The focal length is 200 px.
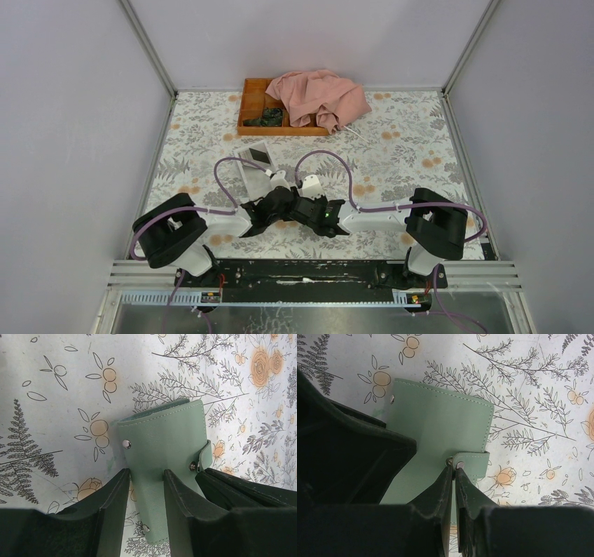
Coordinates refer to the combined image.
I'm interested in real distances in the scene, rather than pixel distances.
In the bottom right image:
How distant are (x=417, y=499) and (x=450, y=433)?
78 mm

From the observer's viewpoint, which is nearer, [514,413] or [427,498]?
[427,498]

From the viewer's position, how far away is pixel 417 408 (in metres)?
0.15

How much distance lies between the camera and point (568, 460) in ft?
0.62

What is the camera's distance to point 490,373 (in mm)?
169

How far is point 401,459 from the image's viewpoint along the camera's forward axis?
0.14 m

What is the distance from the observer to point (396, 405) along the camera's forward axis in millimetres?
148

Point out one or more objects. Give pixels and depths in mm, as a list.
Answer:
- small closing strap (473, 462): 161 mm

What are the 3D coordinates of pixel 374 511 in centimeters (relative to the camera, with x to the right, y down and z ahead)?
(-1.2, 1.1, 3.4)

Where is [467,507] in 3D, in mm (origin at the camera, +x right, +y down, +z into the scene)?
(8, 23, 74)

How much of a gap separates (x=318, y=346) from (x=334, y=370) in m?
0.02

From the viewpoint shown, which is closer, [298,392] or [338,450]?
[298,392]

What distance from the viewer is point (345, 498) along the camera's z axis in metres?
0.09

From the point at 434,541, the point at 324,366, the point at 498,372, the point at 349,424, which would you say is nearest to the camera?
the point at 434,541

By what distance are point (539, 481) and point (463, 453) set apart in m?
0.09

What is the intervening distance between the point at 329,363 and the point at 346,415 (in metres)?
0.10

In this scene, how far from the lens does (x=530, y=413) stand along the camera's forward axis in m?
0.18

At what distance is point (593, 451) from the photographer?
0.19 metres
